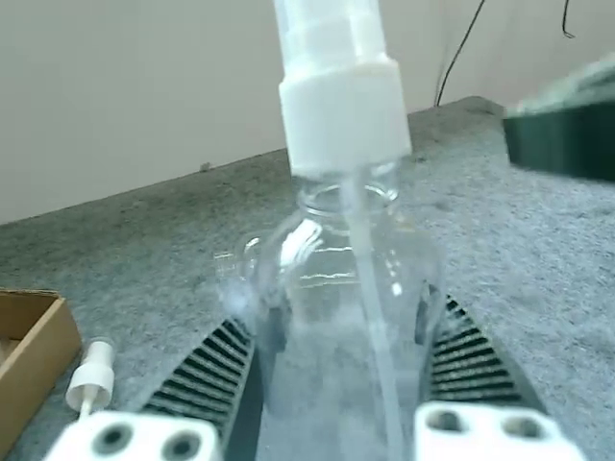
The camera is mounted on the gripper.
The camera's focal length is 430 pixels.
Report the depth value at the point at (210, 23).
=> About 43.5 centimetres from the camera.
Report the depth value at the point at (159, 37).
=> About 41.5 centimetres from the camera.
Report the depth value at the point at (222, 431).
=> About 8.4 centimetres from the camera.
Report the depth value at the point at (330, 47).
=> About 7.1 centimetres from the camera.
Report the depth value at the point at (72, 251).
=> About 37.4 centimetres from the camera.
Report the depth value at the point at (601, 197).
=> About 44.2 centimetres from the camera.
